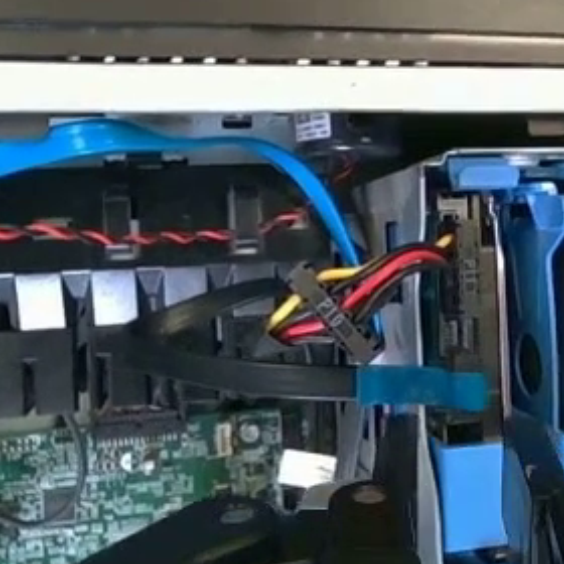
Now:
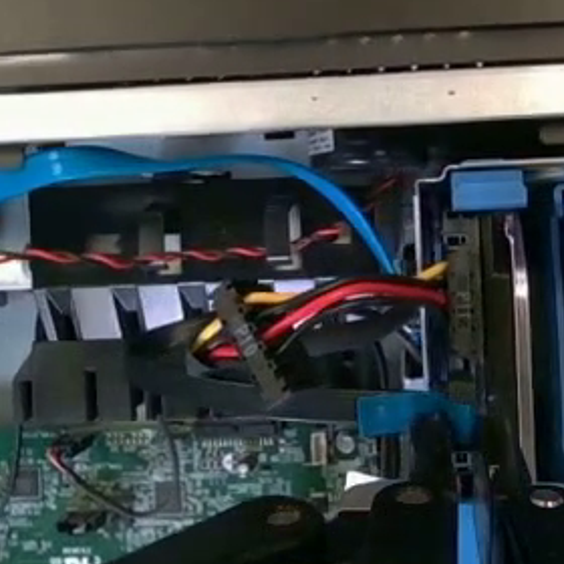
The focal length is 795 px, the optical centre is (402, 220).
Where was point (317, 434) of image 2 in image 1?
[221, 426]
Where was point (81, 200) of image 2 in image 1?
[28, 183]
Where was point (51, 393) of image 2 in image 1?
out of view
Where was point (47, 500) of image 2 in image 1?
out of view
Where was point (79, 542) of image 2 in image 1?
out of view
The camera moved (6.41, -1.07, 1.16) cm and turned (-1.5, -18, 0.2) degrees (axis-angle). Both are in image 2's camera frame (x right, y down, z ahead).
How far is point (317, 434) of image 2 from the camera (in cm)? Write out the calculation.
Match in image 1: (221, 426)
Lens distortion: small
Without the rotation = (221, 426) rotated by (1.5, 18, -0.2) degrees = (475, 400)
Parallax in x = 475 - 317 = 158 px
Pixels from centre = 475 - 402 = 73 px
Depth = (focal length * move right - pixels from centre * move ahead) / parallax = (795 * 6.41 - 73 * 1.16) / 158 = (5095.95 - 84.68) / 158 = 5011.27 / 158 = 31.7 cm
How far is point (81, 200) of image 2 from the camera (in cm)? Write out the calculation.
Match in image 1: (28, 183)
Lens distortion: small
Without the rotation = (28, 183) rotated by (1.5, 18, -0.2) degrees = (301, 167)
Parallax in x = 301 - 81 = 220 px
Pixels from centre = 301 - 402 = -101 px
Depth = (focal length * move right - pixels from centre * move ahead) / parallax = (795 * 6.41 - (-101) * 1.16) / 220 = (5095.95 - (-117.16)) / 220 = 5213.11 / 220 = 23.7 cm
